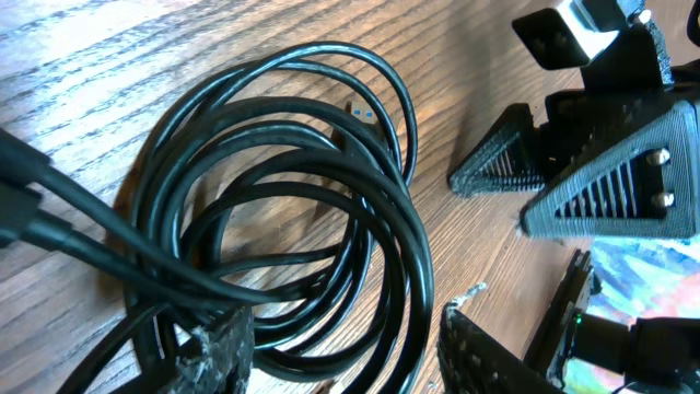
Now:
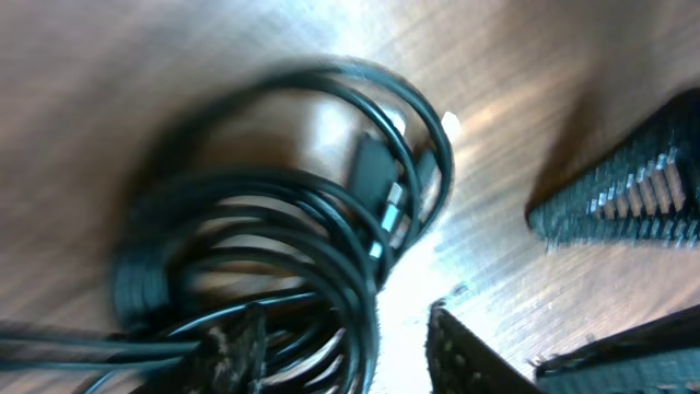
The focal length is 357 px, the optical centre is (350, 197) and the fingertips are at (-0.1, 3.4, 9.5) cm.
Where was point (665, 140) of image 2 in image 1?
[512, 130]
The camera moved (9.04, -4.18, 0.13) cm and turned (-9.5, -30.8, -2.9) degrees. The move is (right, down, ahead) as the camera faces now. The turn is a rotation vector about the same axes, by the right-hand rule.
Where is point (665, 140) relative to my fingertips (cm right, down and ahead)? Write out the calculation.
In image 1: (512, 130)
Lens distortion: small
Without the rotation = (512, 130) rotated by (9.5, 30.8, 2.9) degrees = (902, 22)
Parallax in x = 902 - 665 = 237 px
Pixels from centre = 902 - 350 = 552 px
Depth = (focal length * move right - pixels from centre * move ahead) / parallax = (357 * 9.04 - 552 * 0.13) / 237 = (3227.28 - 71.76) / 237 = 3155.52 / 237 = 13.3 cm
Right of the camera ~ 11.9 cm
Down from the camera ~ -2.2 cm
From the fingertips = (right, down, depth) - fingertips = (11.9, -2.2, 13.3) - (-0.1, 3.4, 9.5) = (12.0, -5.6, 3.8) cm
Between the fingers? no
